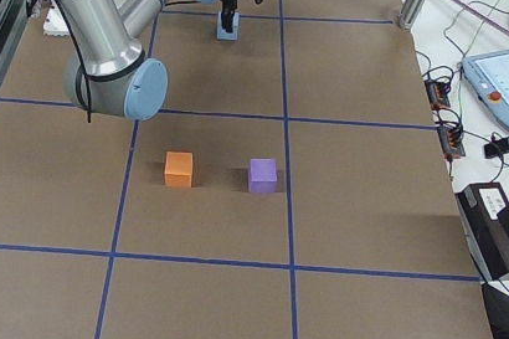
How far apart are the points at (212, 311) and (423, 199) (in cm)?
56.8
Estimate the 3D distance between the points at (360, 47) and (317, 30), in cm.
14.3
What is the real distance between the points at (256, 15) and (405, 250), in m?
0.82
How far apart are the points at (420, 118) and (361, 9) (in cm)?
44.5
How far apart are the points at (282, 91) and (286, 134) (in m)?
0.15
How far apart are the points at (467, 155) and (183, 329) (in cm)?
92.1
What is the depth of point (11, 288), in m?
0.98
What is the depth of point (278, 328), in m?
0.93
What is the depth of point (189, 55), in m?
1.37
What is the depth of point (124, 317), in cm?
94.5
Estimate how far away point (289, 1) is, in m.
1.51
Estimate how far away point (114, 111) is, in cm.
85.3
